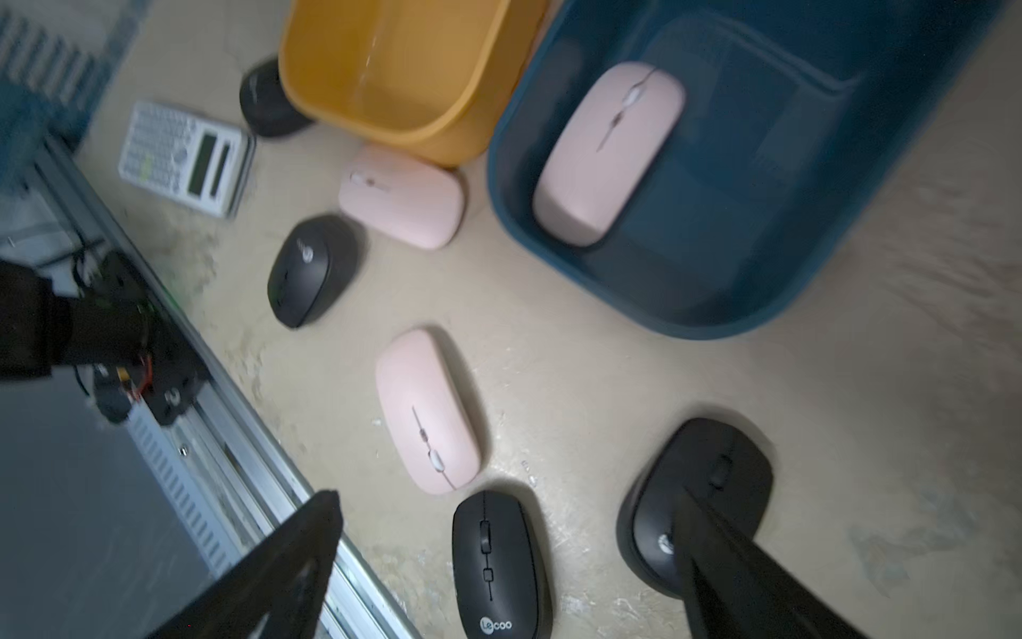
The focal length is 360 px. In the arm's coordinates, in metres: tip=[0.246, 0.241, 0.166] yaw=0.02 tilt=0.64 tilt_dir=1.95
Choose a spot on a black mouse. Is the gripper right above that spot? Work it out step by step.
Black mouse: pixel (714, 469)
Spot straight below the gripper: (565, 429)
Offset right in the picture ≈ 0.082 m
Offset up in the picture ≈ -0.012 m
Picture right, in the arm's axes = (cos(yaw), sin(yaw)) = (cos(0.02), sin(0.02)) = (1.000, 0.020)
Picture up, in the arm's axes = (-sin(yaw), cos(yaw)) = (-0.020, 1.000)
Move = offset right · picture right + offset up · picture up = 0.082 · (1.000, 0.020) + (-0.012) · (-0.020, 1.000) = (0.082, -0.010) m
Target = tip + move = (0.246, 0.241) + (0.082, -0.010) = (0.328, 0.231) m
Length of the move = √(0.082² + (-0.010)²) = 0.083 m
Lined up (within 0.02 m)? 0.083 ≥ 0.02, so no
